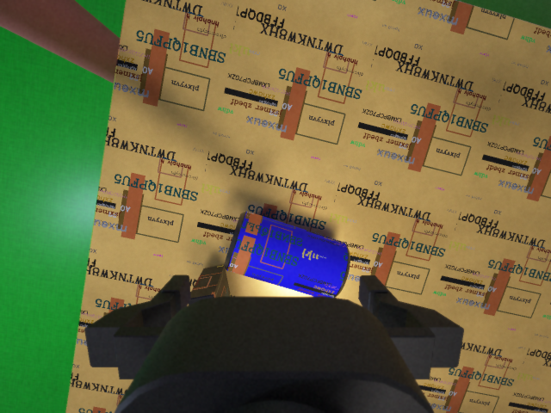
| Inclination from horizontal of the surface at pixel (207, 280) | 90° |
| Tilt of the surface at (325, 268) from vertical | 75° |
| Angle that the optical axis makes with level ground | 80° |
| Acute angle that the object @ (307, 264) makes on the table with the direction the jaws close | 18° |
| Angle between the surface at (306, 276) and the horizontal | 8° |
